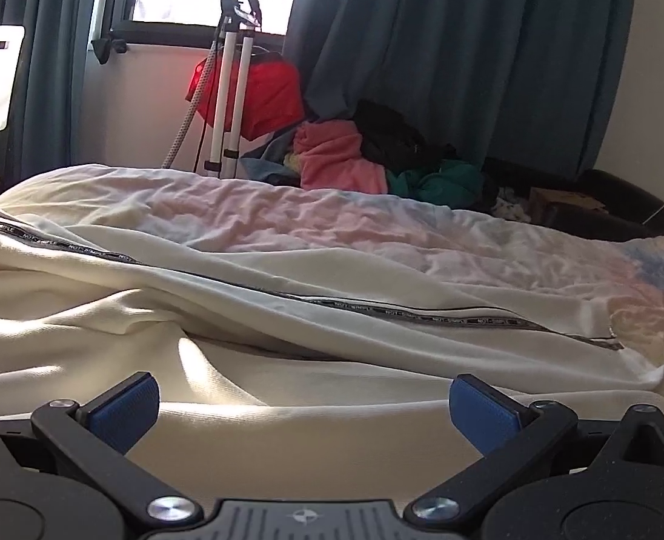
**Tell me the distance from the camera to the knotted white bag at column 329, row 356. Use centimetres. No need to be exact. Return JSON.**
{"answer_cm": null}

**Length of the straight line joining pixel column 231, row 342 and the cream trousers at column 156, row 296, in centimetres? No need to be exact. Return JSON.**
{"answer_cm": 8}

